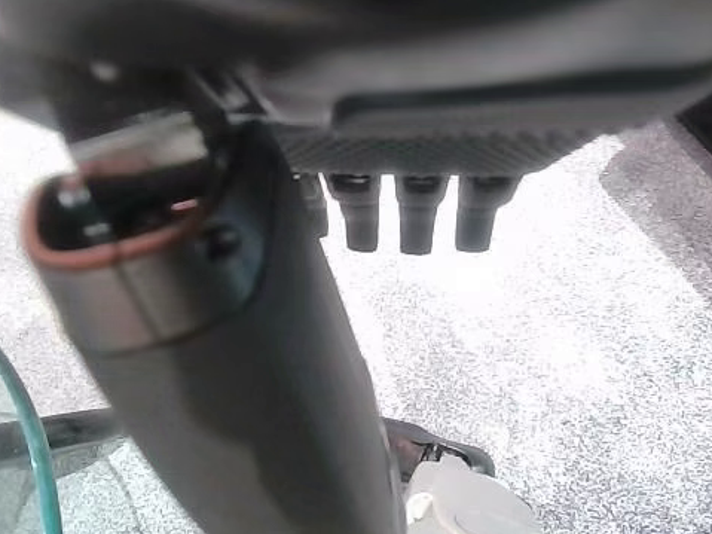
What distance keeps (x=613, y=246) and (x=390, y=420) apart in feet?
1.287

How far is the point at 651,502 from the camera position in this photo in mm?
523

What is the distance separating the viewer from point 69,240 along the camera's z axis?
5.9 centimetres

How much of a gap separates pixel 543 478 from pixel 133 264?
61.9cm

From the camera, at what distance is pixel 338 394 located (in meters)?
0.077

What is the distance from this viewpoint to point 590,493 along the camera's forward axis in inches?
21.06

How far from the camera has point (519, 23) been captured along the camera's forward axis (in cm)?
4.8

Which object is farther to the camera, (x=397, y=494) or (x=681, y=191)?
(x=681, y=191)

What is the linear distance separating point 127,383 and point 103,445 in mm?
690

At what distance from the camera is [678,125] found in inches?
25.28

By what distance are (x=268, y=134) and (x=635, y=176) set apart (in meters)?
0.712

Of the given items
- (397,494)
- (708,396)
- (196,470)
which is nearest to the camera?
(196,470)

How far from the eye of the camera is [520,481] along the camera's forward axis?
1.801 ft

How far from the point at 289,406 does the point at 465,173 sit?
54 millimetres

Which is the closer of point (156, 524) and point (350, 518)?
point (350, 518)

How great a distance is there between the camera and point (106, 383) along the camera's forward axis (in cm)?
6.4

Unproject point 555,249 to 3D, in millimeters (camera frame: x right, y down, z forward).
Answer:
(282, -25, 616)

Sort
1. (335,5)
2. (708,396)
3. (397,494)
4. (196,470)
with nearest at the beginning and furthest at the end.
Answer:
1. (335,5)
2. (196,470)
3. (397,494)
4. (708,396)

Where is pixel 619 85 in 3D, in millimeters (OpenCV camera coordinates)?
(32, -22, 53)

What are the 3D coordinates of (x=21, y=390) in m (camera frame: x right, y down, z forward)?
(-0.210, 0.078, 0.294)

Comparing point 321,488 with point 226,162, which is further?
point 321,488

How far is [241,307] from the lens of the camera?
0.205ft

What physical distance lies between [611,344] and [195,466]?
2.060 feet
